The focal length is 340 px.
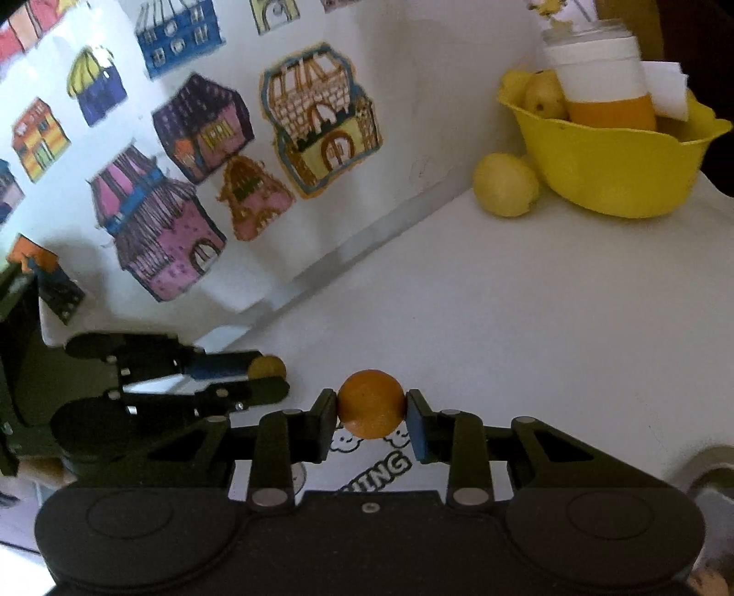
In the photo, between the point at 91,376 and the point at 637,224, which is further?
the point at 637,224

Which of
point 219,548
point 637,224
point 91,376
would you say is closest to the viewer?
point 219,548

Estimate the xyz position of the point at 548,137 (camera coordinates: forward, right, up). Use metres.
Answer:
(0.203, 0.131, 0.132)

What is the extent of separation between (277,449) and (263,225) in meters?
0.196

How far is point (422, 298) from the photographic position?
250 millimetres

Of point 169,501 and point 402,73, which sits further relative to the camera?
point 402,73

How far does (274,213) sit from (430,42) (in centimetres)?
19.6

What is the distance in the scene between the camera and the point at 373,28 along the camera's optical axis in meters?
0.190

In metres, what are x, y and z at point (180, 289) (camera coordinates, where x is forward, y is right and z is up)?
(0.227, -0.142, 0.020)

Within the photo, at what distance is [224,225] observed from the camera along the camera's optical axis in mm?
219

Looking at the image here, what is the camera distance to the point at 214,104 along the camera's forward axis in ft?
0.570

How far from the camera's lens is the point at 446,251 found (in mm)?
273

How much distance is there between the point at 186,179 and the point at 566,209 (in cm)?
30.3

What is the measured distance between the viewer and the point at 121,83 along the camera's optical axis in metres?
0.130

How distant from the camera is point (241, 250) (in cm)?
23.5

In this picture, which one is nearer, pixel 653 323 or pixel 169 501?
pixel 169 501

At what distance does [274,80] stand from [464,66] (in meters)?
0.173

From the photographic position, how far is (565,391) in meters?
0.168

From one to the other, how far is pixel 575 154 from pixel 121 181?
1.023 ft

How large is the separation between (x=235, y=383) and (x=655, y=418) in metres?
0.241

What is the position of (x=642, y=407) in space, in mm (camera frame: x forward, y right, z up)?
(141, 150, -50)

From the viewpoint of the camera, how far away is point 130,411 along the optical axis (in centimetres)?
13.6

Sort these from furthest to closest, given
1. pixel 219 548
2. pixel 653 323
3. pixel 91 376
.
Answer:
pixel 653 323, pixel 91 376, pixel 219 548
